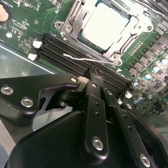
What's the range from the camera to the chip at x=105, y=24? 15.8 centimetres, roughly.
What's the range from the camera to the cover plate at x=76, y=28? 16.4 centimetres, roughly.
What's the range from the camera to the green circuit board at x=35, y=14? 16.5 centimetres, roughly.
What's the range from the camera to pixel x=42, y=44? 17.6 centimetres, roughly.
What's the range from the camera to pixel x=142, y=95? 22.6 centimetres, roughly.
